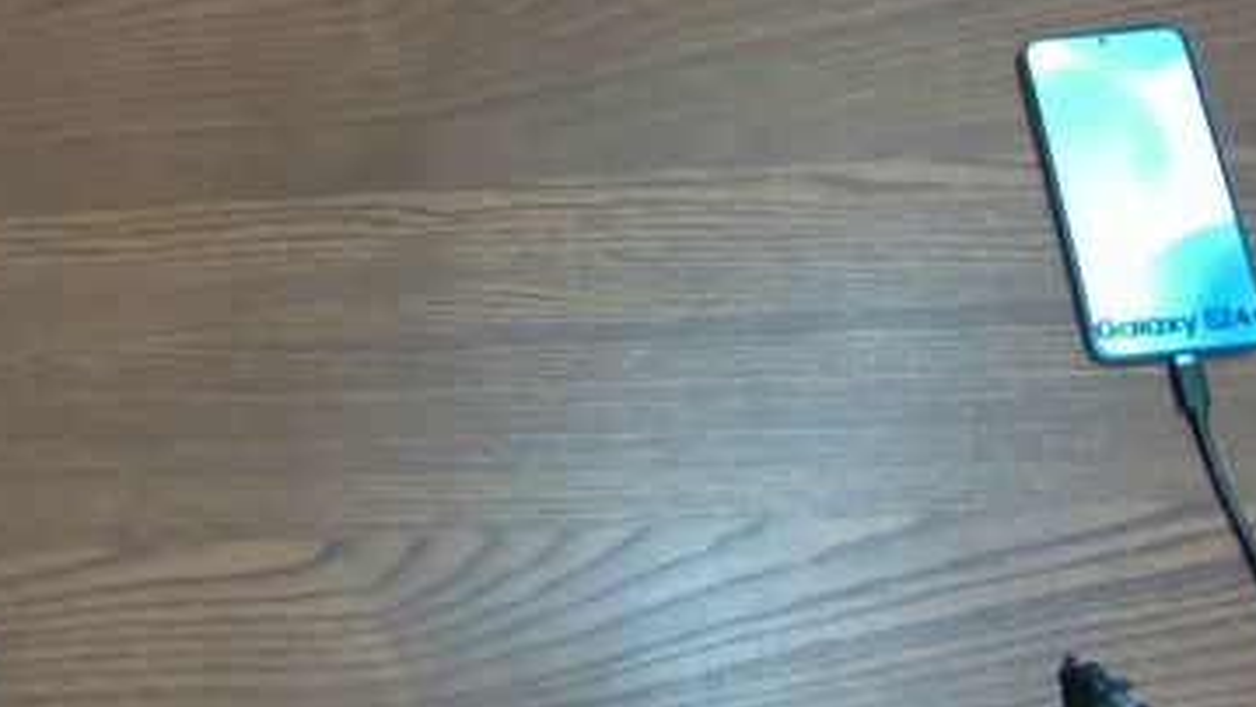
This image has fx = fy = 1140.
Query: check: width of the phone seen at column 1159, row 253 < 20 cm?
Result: yep
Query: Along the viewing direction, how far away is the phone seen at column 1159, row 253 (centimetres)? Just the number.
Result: 49.5
